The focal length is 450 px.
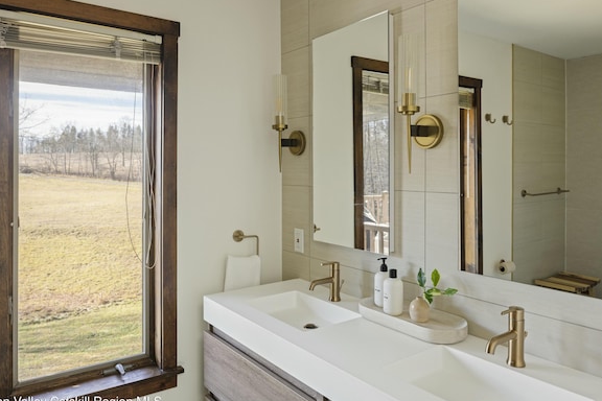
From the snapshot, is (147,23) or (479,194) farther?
(147,23)

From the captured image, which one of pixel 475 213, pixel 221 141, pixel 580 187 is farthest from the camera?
pixel 221 141

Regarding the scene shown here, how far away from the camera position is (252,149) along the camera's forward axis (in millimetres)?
2192

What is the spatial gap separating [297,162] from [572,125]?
48.2 inches

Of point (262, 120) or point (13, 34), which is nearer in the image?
point (13, 34)

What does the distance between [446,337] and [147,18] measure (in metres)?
1.67

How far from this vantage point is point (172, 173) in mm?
1951

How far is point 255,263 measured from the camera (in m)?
2.14

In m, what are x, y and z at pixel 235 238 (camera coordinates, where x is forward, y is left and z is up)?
(2.15, 0.31, -0.18)

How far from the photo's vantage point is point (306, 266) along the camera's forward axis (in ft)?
7.07

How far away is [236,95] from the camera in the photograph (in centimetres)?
213

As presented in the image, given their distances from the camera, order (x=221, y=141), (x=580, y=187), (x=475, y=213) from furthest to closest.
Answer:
1. (x=221, y=141)
2. (x=475, y=213)
3. (x=580, y=187)

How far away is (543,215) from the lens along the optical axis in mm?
1292

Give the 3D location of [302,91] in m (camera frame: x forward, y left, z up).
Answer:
(2.14, -0.01, 0.52)

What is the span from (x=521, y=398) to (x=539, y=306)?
273mm

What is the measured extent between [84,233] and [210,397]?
2.90 ft

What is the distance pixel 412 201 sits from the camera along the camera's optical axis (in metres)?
1.64

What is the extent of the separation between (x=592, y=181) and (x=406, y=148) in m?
0.62

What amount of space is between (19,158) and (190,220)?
70cm

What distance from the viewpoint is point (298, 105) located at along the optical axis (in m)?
2.18

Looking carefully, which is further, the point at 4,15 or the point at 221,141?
the point at 221,141

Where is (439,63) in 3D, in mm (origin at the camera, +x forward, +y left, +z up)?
(1530, -471, 468)

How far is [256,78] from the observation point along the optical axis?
219 cm
